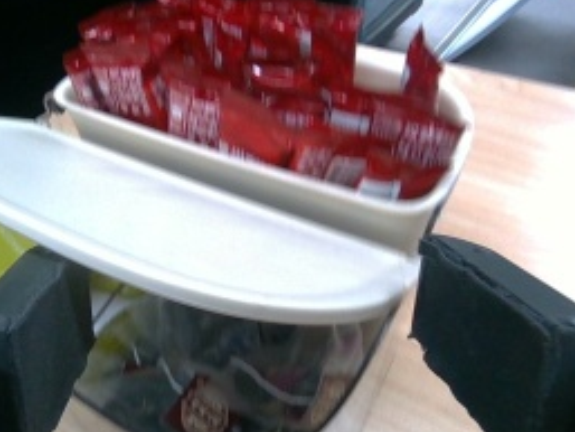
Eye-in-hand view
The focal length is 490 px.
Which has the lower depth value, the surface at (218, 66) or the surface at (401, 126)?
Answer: The surface at (401, 126)
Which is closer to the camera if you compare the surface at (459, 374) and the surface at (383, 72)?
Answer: The surface at (459, 374)
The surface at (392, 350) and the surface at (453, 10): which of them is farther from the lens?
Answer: The surface at (453, 10)
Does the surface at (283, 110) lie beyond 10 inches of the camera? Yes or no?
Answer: No
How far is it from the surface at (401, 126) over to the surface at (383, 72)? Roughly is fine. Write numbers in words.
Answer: Two inches
